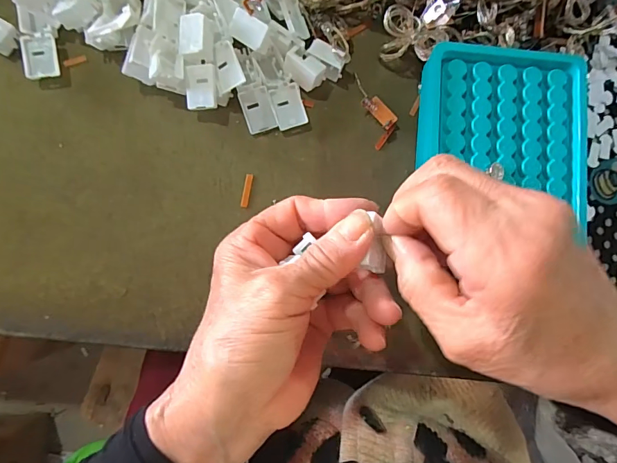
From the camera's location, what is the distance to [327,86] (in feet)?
0.906

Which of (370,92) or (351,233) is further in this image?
(370,92)

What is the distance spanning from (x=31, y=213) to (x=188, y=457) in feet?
0.595

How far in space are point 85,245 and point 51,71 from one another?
0.112 m

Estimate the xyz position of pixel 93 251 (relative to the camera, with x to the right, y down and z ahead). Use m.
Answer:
(-0.135, 0.012, 0.253)

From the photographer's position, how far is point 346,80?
278mm

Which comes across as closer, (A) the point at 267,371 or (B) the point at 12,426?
(A) the point at 267,371

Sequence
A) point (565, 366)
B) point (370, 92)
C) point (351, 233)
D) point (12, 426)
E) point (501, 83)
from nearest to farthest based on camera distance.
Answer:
point (565, 366), point (351, 233), point (501, 83), point (370, 92), point (12, 426)

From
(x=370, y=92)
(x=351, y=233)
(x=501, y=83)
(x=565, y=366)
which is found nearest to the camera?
(x=565, y=366)

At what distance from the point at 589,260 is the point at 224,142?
0.211 meters

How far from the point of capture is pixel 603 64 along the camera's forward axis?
284 mm

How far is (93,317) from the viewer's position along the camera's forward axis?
0.820ft

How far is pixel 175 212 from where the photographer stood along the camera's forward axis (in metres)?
0.259

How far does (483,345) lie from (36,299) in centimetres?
25.4

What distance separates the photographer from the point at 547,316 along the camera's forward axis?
140mm

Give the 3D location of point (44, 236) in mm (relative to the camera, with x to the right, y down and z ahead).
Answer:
(-166, 3, 252)

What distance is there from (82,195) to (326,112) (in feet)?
0.554

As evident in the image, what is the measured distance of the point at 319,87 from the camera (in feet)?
0.903

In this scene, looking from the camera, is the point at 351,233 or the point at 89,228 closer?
the point at 351,233

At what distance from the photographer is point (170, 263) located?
25.5cm

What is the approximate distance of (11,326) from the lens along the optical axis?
24.7 centimetres

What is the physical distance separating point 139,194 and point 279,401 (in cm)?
15.9

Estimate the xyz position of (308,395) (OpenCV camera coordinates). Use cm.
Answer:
(0.0, 7.9, 19.3)
